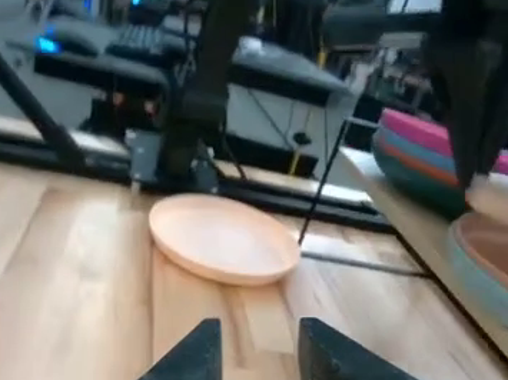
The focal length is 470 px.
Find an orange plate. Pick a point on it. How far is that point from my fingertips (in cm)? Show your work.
Where the fingertips would meet: pixel (266, 334), depth ≈ 10.9 cm
Orange plate: pixel (216, 236), depth ≈ 57.5 cm
Ahead = object depth - fingertip depth = 57.5 - 10.9 = 46.6 cm
Right of the fingertips ≈ -1.6 cm
Down from the fingertips ≈ -4.2 cm
Distance = √(ahead² + right² + down²) = √(46.6² + (-1.6)² + (-4.2)²) = 46.8 cm
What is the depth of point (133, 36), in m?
1.135
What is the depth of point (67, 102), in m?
1.043
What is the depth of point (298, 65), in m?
1.153
